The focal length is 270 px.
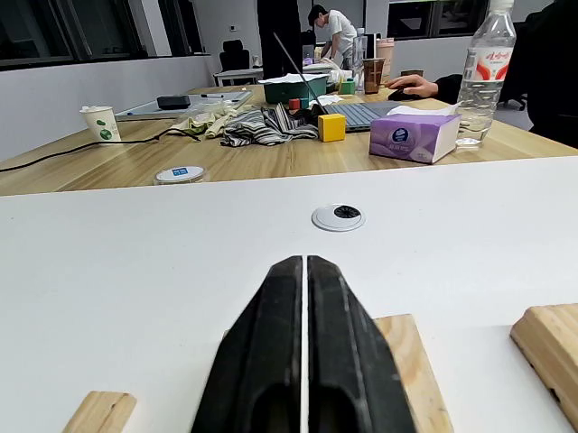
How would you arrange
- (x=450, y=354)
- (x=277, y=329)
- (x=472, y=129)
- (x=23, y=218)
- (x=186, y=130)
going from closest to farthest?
(x=277, y=329)
(x=450, y=354)
(x=23, y=218)
(x=472, y=129)
(x=186, y=130)

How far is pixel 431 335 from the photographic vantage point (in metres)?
0.180

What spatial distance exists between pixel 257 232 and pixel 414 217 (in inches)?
6.81

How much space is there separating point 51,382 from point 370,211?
1.006ft

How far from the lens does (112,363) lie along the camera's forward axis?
0.588 ft

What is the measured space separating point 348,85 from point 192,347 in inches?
43.39

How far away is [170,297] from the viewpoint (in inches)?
8.85

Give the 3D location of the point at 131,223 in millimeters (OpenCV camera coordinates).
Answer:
(-197, -16, 325)

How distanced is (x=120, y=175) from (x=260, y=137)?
278 millimetres

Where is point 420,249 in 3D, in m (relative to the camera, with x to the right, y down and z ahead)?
(0.115, 0.012, 0.257)

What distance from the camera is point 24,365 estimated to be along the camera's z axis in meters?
0.180

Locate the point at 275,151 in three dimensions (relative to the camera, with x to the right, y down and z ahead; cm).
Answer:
(-4.3, -17.5, 55.4)

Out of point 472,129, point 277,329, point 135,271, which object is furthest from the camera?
point 472,129

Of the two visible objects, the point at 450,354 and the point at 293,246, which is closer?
the point at 450,354

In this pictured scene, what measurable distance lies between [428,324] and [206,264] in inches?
7.50

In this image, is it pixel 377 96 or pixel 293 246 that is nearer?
pixel 293 246

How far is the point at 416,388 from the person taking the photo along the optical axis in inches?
5.36

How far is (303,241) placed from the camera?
10.88 inches

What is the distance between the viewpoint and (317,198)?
0.349 metres

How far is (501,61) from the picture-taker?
0.421m

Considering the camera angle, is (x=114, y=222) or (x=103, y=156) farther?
(x=103, y=156)

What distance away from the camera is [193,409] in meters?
0.152

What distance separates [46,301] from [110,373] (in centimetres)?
11.2
